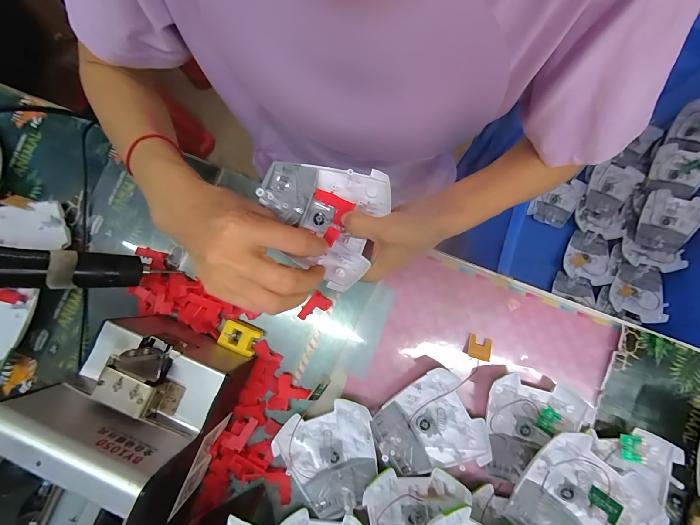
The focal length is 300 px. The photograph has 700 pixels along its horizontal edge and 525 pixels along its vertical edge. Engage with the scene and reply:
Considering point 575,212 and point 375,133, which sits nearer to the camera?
point 375,133

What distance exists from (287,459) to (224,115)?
1121 millimetres

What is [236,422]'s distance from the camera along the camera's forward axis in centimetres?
31.9

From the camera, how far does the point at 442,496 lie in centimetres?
29.8

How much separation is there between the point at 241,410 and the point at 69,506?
0.453 ft

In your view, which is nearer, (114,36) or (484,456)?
(114,36)

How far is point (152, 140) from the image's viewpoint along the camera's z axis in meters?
0.244

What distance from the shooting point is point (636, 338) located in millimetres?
325

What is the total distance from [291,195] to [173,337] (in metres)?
0.178

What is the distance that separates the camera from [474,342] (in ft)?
1.085

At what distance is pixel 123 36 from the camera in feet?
0.818

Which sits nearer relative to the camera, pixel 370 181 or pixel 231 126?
pixel 370 181

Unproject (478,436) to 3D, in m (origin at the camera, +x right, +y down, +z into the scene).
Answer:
(0.133, 0.179, 0.308)

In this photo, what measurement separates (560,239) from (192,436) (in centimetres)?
73.5

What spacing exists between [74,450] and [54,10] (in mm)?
952

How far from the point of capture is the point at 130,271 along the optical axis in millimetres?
301

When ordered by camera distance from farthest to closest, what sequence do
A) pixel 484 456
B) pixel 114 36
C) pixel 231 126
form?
pixel 231 126 → pixel 484 456 → pixel 114 36

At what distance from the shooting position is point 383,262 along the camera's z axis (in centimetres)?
25.6

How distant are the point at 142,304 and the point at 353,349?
24.4cm

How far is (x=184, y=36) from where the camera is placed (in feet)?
0.834

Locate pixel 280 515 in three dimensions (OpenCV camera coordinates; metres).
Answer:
(-0.073, 0.267, 0.316)

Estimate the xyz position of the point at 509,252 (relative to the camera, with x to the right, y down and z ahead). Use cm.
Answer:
(22.1, -1.4, 41.4)

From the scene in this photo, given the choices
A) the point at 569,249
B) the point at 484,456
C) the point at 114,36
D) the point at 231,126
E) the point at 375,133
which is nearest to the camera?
the point at 114,36
